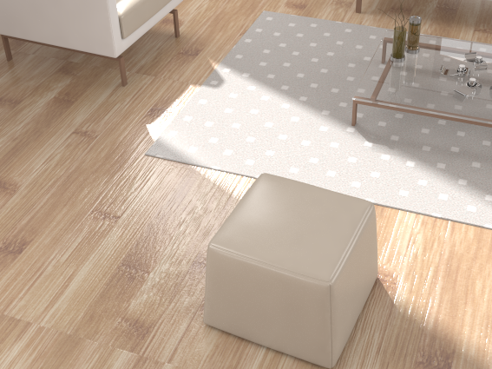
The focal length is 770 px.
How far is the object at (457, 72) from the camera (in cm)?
377.5
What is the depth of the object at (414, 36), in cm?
393.3
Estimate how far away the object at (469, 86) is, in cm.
364.4
